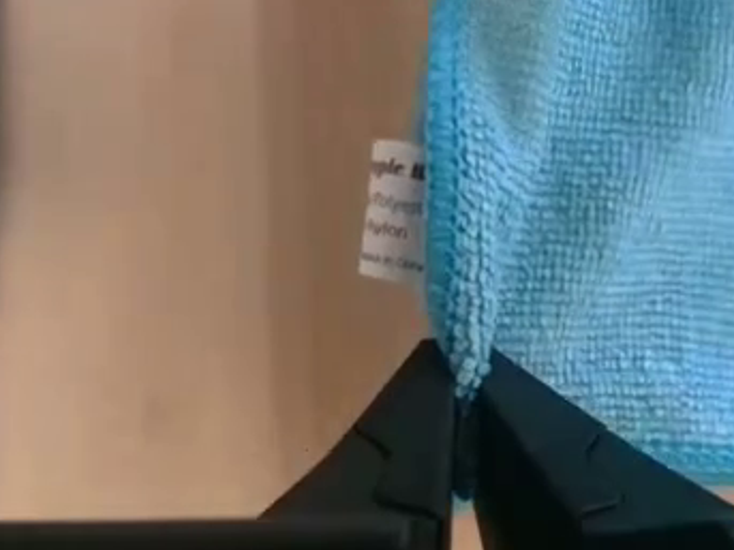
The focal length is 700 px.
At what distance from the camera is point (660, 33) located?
119 millimetres

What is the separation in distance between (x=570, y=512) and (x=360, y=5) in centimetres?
11.9

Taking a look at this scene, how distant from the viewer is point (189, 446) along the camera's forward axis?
15.0cm

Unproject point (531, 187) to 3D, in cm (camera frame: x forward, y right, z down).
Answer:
(11.4, 2.7, -1.5)

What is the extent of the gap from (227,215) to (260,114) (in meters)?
0.023

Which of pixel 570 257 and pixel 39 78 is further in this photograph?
pixel 39 78

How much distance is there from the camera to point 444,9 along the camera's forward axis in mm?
107

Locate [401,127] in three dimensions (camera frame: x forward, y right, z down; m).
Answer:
(0.145, 0.007, -0.031)

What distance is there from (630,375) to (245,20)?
109 mm

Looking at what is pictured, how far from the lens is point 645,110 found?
11.8 centimetres

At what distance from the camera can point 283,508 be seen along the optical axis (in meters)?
0.062

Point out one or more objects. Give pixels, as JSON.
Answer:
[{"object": "white label", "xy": [396, 208]}]

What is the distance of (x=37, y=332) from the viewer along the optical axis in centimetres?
15.8

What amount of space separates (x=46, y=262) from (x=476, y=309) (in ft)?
0.346

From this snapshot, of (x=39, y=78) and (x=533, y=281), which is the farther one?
(x=39, y=78)

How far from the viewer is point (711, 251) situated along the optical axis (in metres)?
0.119

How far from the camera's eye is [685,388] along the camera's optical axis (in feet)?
0.380
